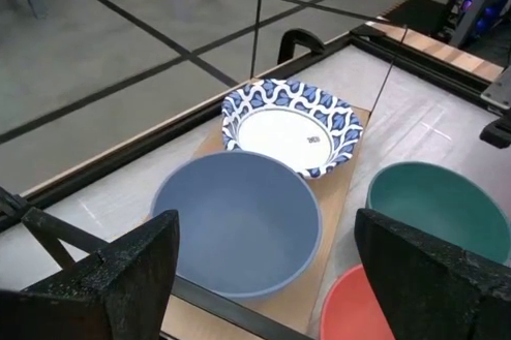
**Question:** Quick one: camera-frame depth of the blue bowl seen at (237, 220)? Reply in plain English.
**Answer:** That's 35.9 cm.

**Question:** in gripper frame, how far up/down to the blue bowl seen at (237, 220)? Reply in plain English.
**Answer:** You'd move 12.1 cm down.

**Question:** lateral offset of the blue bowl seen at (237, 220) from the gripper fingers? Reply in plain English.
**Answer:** Something like 1.2 cm left.

